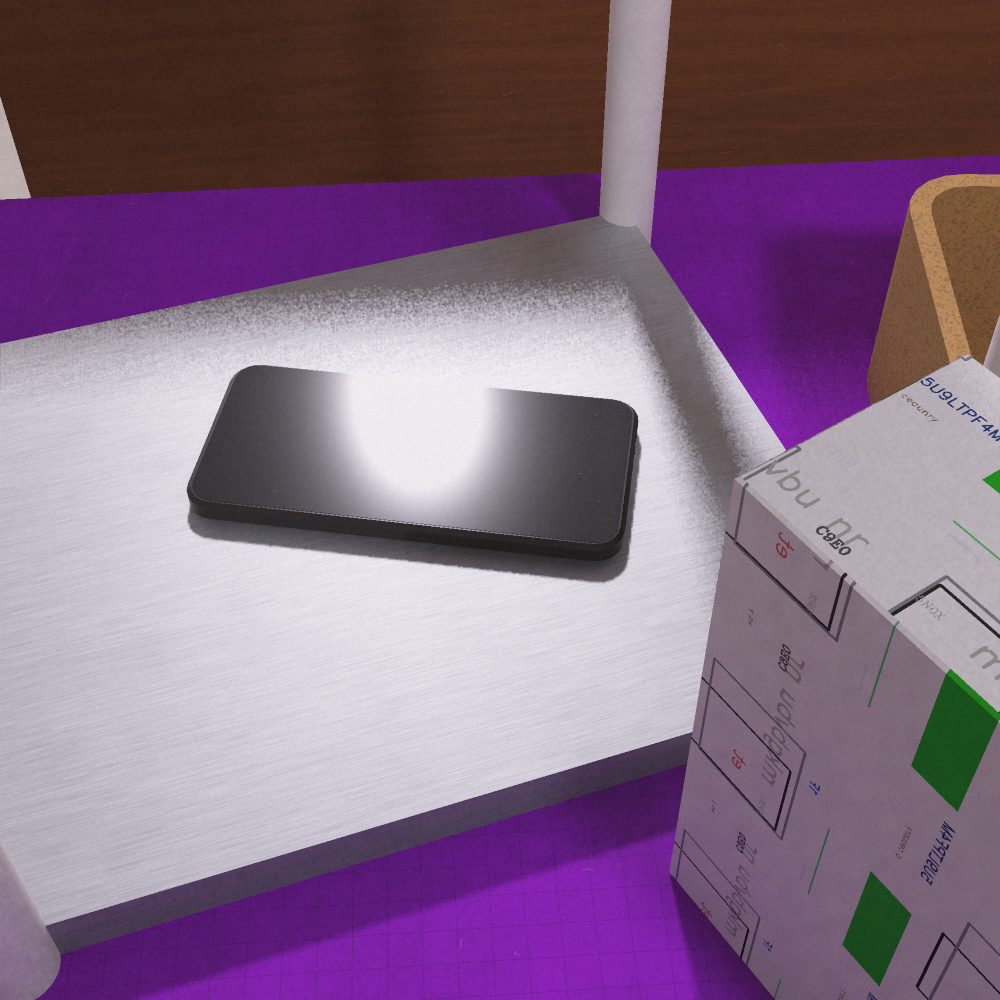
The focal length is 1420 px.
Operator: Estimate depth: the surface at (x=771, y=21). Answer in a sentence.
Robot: Along the camera's viewing axis, the surface at (x=771, y=21) is 0.768 meters out.
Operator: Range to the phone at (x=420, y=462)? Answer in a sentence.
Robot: The estimated depth of the phone at (x=420, y=462) from the camera is 0.460 meters.
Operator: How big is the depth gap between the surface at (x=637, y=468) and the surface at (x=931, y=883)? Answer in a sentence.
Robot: The difference in camera distance, the surface at (x=637, y=468) minus the surface at (x=931, y=883), is 0.195 meters.
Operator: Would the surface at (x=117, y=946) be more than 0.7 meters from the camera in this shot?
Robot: no
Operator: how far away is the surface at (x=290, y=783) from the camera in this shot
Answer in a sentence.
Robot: The z-distance from the camera to the surface at (x=290, y=783) is 0.389 meters.
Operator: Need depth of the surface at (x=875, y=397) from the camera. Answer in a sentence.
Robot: From the look of it, the surface at (x=875, y=397) is 0.505 meters from the camera.
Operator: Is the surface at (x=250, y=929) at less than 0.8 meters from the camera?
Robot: yes
